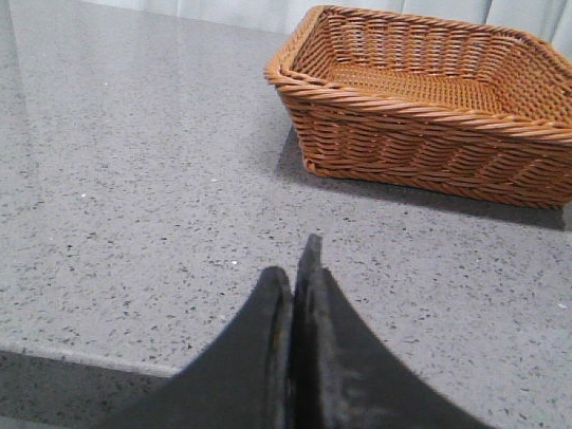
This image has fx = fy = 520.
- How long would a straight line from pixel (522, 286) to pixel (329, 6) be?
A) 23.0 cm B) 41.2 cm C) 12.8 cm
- B
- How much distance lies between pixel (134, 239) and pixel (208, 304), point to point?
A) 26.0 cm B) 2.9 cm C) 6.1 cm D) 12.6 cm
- C
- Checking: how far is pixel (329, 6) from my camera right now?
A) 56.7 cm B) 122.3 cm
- A
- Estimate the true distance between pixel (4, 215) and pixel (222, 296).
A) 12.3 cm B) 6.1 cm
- A
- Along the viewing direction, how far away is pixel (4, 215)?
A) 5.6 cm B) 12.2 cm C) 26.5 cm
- C
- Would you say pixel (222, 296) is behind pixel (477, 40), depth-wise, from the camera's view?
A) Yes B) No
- B
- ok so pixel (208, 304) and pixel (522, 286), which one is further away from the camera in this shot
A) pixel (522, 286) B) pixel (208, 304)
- A
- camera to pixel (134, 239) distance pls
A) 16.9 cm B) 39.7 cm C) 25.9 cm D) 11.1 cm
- C
